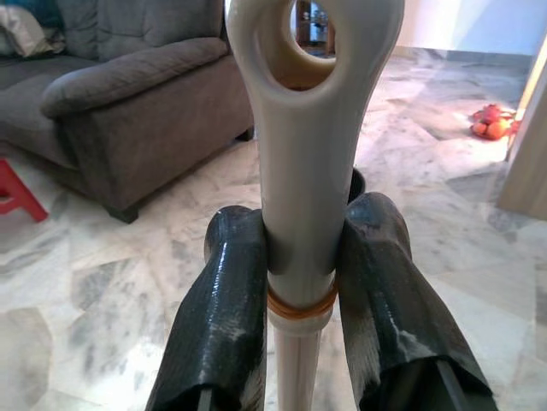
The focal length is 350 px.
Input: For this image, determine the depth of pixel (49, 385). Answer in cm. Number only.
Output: 84.7
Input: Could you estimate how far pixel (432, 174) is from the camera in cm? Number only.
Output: 144.2
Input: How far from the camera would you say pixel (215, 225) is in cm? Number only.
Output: 11.3
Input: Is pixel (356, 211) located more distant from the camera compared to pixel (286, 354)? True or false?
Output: False.
